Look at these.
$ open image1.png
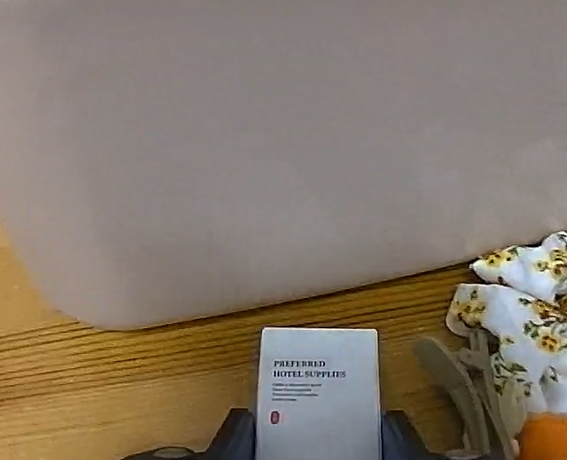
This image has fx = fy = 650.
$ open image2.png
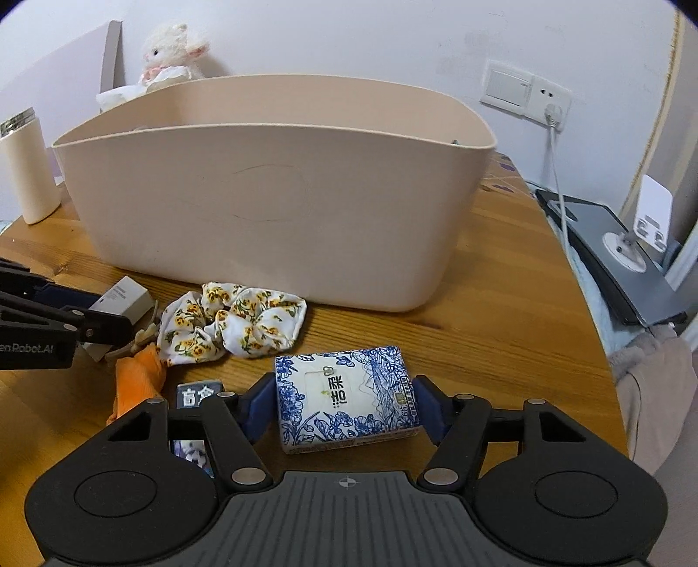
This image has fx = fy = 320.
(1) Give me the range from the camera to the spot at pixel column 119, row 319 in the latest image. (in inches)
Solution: 5.8 inches
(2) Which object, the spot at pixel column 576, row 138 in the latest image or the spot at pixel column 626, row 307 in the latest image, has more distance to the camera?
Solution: The spot at pixel column 576, row 138 in the latest image
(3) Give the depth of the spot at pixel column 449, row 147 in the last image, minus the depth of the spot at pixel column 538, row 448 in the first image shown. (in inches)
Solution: -1.1 inches
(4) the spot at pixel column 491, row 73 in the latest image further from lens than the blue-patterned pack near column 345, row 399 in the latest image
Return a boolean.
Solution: True
